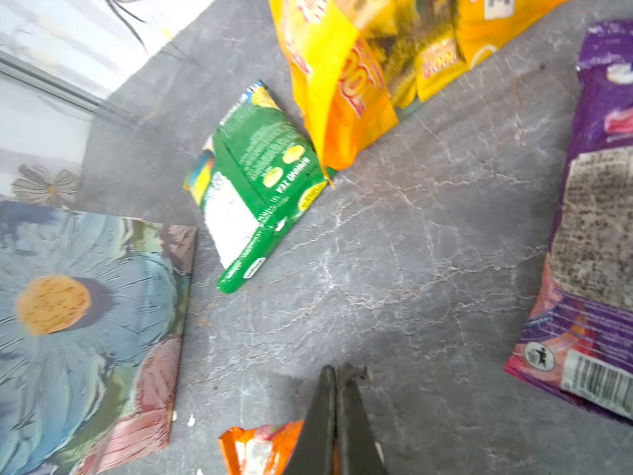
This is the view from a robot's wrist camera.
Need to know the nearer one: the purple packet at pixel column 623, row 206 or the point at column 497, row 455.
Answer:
The purple packet at pixel column 623, row 206.
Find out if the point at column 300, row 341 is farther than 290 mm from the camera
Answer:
Nope.
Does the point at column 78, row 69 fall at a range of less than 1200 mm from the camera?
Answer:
Yep.
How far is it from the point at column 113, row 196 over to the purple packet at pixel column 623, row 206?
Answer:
605 mm.
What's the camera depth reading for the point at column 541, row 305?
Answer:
116 mm.
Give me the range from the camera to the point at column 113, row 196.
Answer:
482 mm.
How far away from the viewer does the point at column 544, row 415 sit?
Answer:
121 mm.
